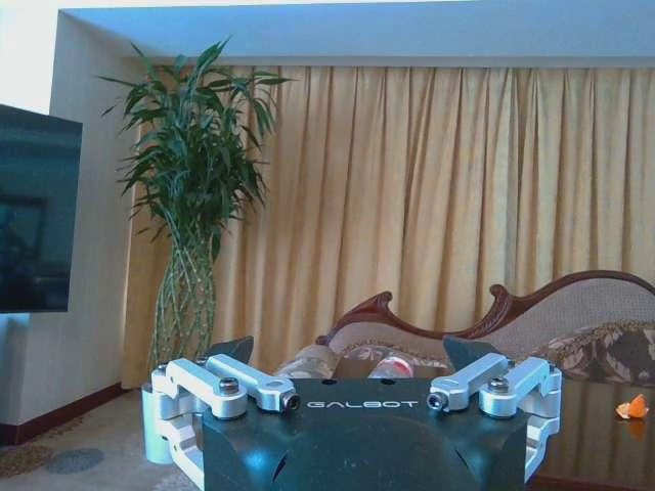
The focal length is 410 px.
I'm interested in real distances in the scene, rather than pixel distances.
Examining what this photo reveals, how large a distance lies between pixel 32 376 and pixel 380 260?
2066mm

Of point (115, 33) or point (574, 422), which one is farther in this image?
point (115, 33)

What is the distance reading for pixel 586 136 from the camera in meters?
2.522

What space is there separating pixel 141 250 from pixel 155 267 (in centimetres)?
15.8

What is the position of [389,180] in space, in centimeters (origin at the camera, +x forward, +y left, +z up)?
(264.2, -39.4, 46.1)

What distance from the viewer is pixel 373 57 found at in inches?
100.82

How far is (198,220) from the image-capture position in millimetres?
2062

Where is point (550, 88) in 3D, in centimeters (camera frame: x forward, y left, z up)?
(255.1, -140.8, 103.7)

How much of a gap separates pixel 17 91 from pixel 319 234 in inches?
72.23

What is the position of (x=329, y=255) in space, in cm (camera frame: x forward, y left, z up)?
(267.6, 0.2, -2.9)

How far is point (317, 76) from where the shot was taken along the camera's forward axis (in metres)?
2.734

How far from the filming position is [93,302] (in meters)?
2.531

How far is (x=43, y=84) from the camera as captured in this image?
209.9 cm

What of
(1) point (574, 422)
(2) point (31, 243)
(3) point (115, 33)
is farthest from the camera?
(3) point (115, 33)

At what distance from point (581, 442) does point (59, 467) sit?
2.215 m

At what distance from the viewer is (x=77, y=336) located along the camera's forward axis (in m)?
2.413

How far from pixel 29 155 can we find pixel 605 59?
3208 mm

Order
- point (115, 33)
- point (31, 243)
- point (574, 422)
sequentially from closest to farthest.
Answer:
point (574, 422)
point (31, 243)
point (115, 33)

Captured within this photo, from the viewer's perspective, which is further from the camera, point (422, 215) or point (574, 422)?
point (422, 215)

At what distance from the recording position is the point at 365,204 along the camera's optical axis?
2.673 m

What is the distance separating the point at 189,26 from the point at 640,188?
9.300 feet

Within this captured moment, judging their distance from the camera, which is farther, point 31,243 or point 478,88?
point 478,88

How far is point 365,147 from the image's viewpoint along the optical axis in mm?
2691
